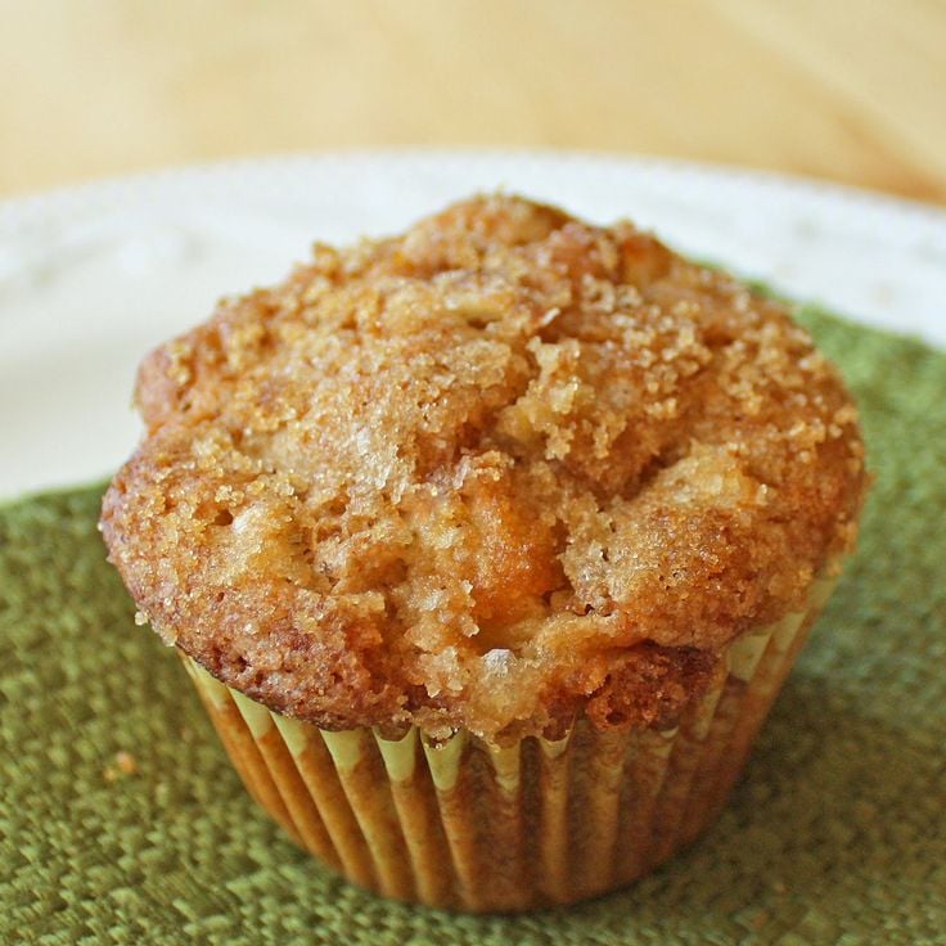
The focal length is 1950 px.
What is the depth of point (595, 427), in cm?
20.4
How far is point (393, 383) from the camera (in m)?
0.204
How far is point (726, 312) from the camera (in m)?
0.223
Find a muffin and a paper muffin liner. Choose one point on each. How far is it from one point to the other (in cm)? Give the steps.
Muffin: at (487, 544), depth ≈ 19.5 cm
Paper muffin liner: at (508, 794), depth ≈ 20.6 cm
Difference in the image plane ≈ 2.7 cm
Depth difference = 20.6 - 19.5 = 1.1 cm
Total distance = √(difference in the image plane² + depth difference²) = √(2.7² + 1.1²) = 2.9 cm
